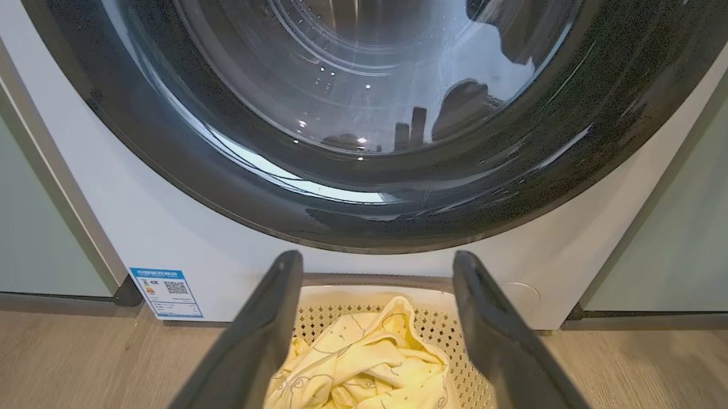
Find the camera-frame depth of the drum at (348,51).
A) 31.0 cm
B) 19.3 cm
A
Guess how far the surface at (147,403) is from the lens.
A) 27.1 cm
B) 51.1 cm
B
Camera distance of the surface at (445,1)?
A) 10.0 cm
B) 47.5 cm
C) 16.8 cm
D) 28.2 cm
D
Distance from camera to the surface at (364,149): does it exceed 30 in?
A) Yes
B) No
B
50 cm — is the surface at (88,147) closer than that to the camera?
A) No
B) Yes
B
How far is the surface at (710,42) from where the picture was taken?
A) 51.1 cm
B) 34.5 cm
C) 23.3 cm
C
